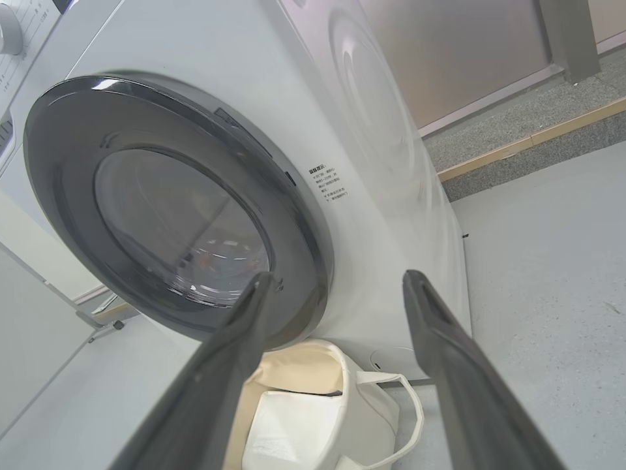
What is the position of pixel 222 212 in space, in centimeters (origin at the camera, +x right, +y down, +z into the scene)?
(-13.9, -3.5, 50.6)

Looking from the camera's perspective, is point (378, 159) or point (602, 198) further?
point (602, 198)

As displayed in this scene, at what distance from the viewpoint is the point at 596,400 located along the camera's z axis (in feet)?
1.382

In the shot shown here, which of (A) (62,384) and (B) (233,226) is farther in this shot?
(A) (62,384)

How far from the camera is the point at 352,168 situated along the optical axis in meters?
0.374

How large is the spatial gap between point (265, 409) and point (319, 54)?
0.622 meters

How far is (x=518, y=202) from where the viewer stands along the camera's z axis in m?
0.859

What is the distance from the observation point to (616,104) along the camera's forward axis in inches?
29.79

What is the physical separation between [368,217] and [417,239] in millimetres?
132

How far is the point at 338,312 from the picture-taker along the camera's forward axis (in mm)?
535

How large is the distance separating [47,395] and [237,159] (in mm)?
2218

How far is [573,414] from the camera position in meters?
0.427

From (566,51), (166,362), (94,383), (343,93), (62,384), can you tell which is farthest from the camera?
(62,384)

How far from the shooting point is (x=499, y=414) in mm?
59

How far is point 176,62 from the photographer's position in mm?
359

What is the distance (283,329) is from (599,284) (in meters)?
0.587

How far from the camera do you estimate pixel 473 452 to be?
0.195ft

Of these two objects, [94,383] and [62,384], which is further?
[62,384]

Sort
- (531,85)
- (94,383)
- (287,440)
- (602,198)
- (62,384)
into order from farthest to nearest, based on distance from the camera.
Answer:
1. (62,384)
2. (94,383)
3. (531,85)
4. (602,198)
5. (287,440)

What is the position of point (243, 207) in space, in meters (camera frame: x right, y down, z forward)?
(-0.090, -0.035, 0.428)

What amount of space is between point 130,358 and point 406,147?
1608 mm

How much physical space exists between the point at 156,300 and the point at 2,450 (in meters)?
1.870

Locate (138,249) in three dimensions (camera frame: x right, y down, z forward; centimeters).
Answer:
(-32.3, 2.7, 62.0)
